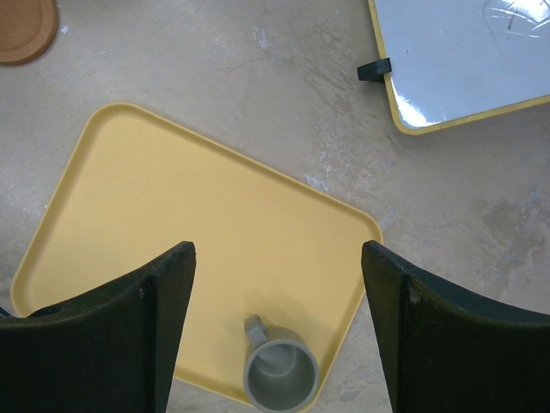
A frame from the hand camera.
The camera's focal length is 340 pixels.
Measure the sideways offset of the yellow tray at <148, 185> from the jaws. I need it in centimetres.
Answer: Left: 12.5 centimetres.
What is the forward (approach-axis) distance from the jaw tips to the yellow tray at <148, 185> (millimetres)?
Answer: 139 millimetres.
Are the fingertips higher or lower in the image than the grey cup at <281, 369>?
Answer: Higher.
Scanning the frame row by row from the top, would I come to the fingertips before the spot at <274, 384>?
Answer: Yes.
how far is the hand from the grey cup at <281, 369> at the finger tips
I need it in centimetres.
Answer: 23.1 centimetres.
